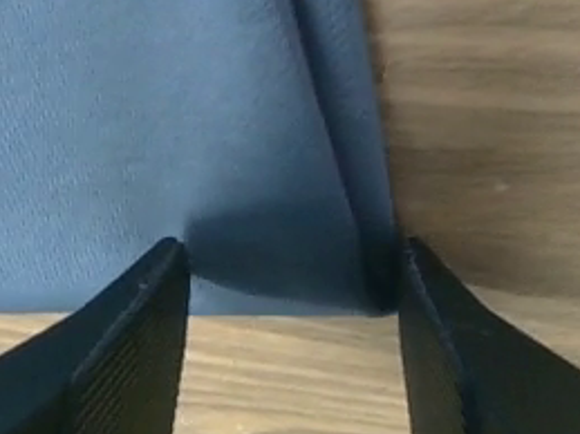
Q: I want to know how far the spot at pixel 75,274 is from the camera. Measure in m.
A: 0.172 meters
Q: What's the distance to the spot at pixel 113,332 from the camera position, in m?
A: 0.103 meters
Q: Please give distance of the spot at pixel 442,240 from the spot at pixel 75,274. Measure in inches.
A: 2.8 inches
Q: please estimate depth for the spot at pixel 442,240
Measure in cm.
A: 14.7 centimeters
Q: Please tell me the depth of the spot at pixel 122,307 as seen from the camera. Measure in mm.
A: 113 millimeters
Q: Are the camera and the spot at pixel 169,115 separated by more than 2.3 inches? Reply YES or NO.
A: YES
